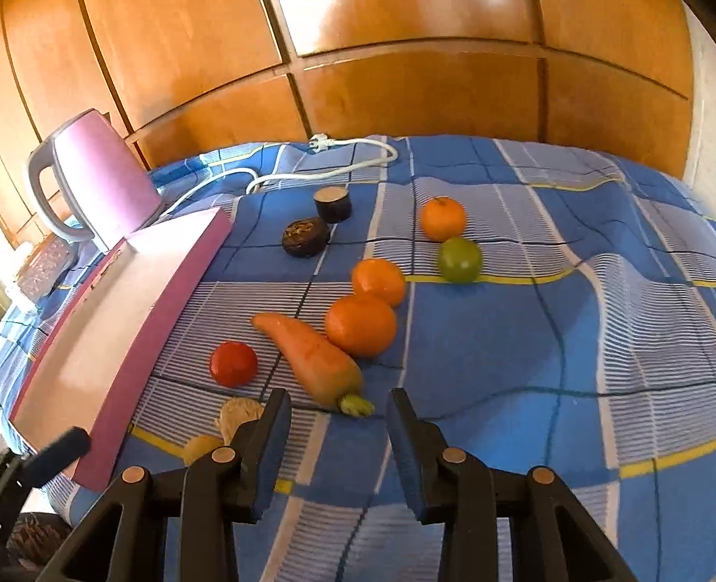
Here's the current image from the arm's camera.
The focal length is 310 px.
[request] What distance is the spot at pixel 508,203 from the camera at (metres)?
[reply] Close to 0.281 metres.
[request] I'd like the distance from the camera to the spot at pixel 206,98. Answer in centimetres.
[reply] Depth: 42.7 centimetres.
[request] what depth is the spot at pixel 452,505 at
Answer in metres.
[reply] It's 0.060 metres away.
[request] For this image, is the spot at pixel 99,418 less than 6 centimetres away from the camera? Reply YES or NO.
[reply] NO
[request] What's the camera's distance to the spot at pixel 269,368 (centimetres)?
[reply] Approximately 18.8 centimetres.
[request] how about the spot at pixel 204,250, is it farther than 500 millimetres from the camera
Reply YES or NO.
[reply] NO
